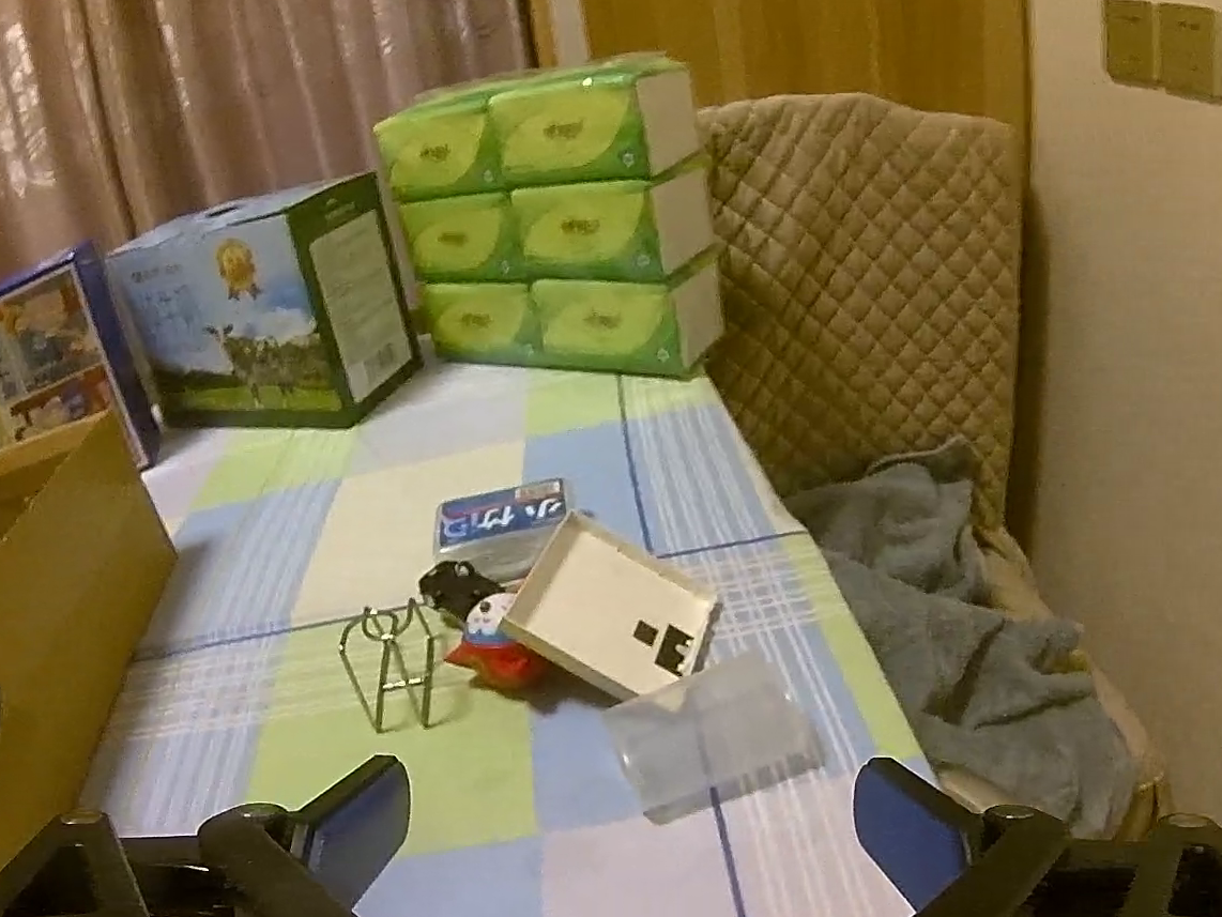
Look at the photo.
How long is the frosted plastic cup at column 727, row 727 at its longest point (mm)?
81

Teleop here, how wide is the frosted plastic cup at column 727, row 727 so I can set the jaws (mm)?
56

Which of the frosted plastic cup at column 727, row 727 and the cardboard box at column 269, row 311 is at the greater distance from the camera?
cardboard box

